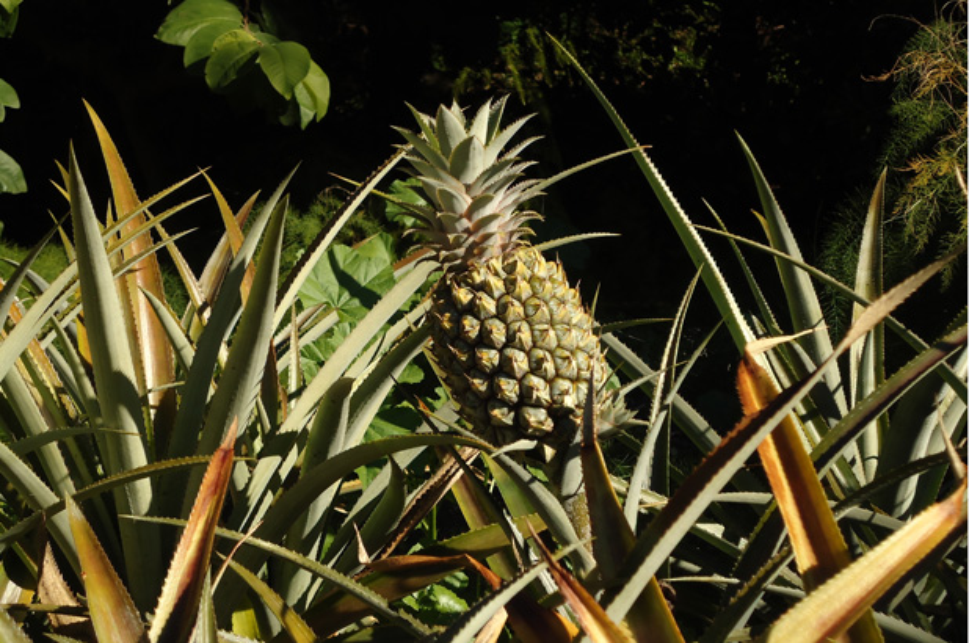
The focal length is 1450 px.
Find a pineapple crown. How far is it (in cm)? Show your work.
Position in the image: (471, 182)
Edges: (457, 104), (480, 261)
Size in the image = √((480 − 457)² + (261 − 104)²) = 159 px
Real size ≈ 13.3 cm
Depth = focal length × real size / size in the image = 1450 × 13.3 / 159 = 121.3 cm
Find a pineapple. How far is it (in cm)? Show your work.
Position in the image: (499, 284)
Edges: (449, 108), (546, 444)
Size in the image = √((546 − 449)² + (444 − 108)²) = 350 px
Real size ≈ 27.8 cm
Depth = focal length × real size / size in the image = 1450 × 27.8 / 350 = 115.2 cm
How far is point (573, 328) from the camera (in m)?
1.146
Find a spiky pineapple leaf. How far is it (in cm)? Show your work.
Position in the image: (113, 381)
Edges: (72, 152), (148, 598)
Size in the image = √((148 − 72)² + (598 − 152)²) = 452 px
Real size ≈ 38.3 cm
Depth = focal length × real size / size in the image = 1450 × 38.3 / 452 = 122.9 cm
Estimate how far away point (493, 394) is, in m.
1.137
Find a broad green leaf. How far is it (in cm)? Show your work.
Position in the image: (795, 281)
Edges: (742, 140), (842, 413)
Size in the image = √((842 − 742)² + (413 − 140)²) = 291 px
Real size ≈ 27.0 cm
Depth = focal length × real size / size in the image = 1450 × 27.0 / 291 = 134.5 cm
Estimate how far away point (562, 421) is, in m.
1.144
